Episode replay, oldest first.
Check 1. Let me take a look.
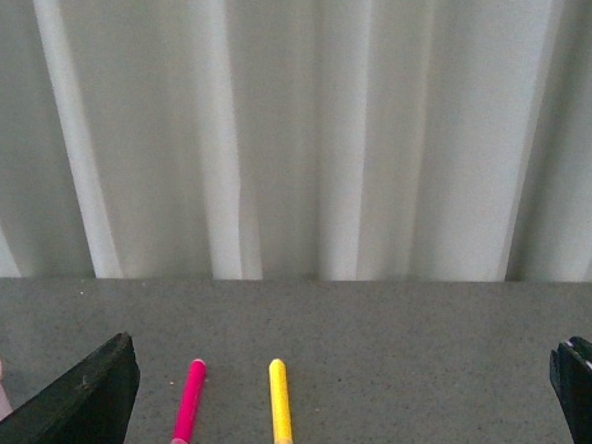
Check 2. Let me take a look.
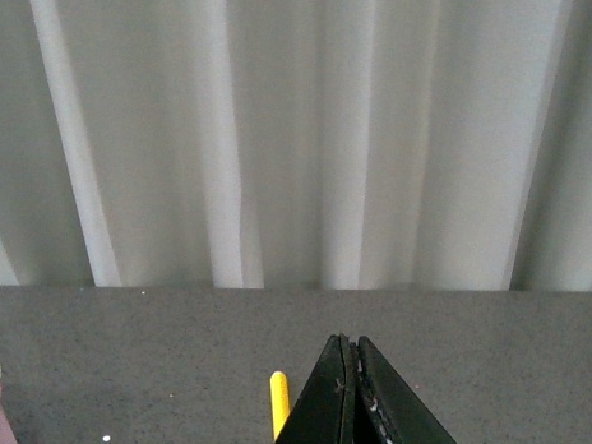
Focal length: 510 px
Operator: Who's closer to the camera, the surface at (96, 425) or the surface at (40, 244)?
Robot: The surface at (96, 425) is nearer the lens.
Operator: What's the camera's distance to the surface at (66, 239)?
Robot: The depth is 67 cm.
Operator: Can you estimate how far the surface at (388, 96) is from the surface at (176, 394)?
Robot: I'd say 37 cm.
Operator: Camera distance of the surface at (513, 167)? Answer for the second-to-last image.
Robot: It's about 57 cm away.
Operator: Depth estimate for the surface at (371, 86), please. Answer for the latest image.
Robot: Roughly 52 cm.
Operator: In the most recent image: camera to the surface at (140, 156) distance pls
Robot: Looks like 59 cm.
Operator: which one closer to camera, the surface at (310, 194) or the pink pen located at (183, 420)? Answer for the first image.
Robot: It looks like the pink pen located at (183, 420) is nearer.
